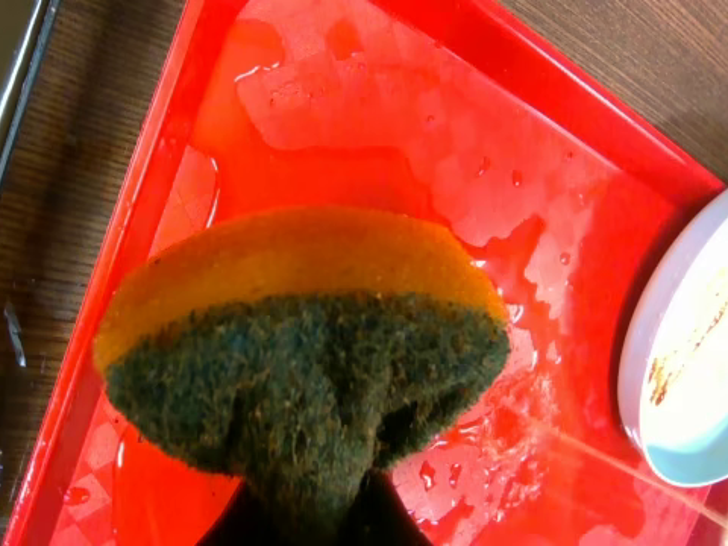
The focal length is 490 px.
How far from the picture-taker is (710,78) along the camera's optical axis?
0.258 meters

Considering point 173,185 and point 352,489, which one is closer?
point 352,489

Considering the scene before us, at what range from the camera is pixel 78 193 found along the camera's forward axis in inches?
5.17

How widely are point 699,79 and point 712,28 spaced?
0.078 feet

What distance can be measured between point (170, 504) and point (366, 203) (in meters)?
0.124

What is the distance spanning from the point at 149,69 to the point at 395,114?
82 millimetres

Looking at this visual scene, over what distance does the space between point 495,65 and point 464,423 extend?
0.147m

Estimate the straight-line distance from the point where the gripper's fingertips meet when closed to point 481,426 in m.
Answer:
0.150

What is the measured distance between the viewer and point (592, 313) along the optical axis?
0.247 meters

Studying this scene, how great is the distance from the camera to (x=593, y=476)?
0.277 meters

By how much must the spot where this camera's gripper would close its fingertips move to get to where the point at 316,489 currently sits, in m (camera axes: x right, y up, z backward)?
(0.003, 0.006, 0.032)

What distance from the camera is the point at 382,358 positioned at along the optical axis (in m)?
0.066

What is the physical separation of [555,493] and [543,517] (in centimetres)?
1.4

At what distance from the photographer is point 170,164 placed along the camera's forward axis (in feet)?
0.451

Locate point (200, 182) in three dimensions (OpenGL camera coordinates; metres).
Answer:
(-0.050, 0.028, -0.147)

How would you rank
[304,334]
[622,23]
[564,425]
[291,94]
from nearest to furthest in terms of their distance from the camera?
[304,334] < [291,94] < [622,23] < [564,425]

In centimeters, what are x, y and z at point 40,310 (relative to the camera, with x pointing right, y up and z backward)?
(-9.2, -1.1, -13.2)

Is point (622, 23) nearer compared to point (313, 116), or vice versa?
point (313, 116)

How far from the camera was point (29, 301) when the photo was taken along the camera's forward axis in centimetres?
13.0

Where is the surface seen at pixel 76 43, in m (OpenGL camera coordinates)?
(-0.077, 0.062, -0.125)

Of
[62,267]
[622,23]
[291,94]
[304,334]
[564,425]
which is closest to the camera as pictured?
[304,334]

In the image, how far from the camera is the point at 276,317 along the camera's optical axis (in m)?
0.062

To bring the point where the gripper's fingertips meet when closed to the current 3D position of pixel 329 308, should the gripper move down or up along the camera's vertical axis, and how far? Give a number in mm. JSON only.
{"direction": "up", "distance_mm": 29}

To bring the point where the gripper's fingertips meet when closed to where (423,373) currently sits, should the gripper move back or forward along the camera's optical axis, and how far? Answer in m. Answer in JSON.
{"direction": "back", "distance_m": 0.024}

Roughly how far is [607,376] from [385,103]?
0.186 m

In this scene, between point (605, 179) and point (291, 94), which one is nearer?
point (291, 94)

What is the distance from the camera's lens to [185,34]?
12.3 cm
